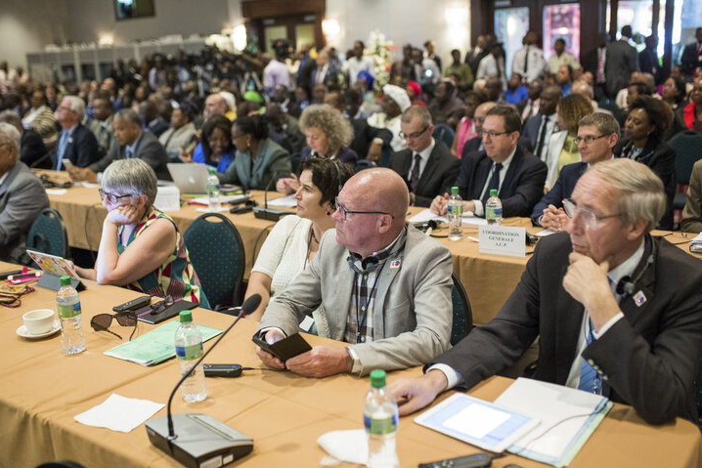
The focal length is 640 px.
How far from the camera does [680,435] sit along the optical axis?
1472mm

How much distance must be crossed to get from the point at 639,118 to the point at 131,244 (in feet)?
11.5

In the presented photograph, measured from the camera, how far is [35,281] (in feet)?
9.69

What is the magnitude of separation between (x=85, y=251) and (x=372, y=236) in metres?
4.15

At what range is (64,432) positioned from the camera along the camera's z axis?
165cm

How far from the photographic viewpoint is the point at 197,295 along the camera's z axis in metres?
3.04

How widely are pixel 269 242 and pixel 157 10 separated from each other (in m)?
18.1

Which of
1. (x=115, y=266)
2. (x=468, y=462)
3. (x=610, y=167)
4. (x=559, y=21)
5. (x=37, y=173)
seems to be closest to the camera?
(x=468, y=462)

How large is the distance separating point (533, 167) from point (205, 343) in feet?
9.30

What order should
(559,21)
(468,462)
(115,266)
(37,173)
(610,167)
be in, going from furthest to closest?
(559,21), (37,173), (115,266), (610,167), (468,462)

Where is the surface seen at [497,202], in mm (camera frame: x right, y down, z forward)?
(886, -190, 3854)

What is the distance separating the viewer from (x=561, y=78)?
32.3 feet

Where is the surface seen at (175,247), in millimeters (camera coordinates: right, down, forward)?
(-812, 63, 2952)

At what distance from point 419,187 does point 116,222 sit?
8.68 feet

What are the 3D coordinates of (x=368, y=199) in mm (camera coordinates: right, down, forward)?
(57, -114, 2117)

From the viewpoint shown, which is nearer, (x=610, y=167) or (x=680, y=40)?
(x=610, y=167)

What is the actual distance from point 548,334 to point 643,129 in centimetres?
313

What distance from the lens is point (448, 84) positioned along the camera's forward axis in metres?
9.30

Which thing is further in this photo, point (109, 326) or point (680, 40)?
point (680, 40)

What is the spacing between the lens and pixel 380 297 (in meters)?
2.17

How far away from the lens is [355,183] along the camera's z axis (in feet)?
7.05

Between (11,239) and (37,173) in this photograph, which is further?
(37,173)

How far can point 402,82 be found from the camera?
37.3 ft
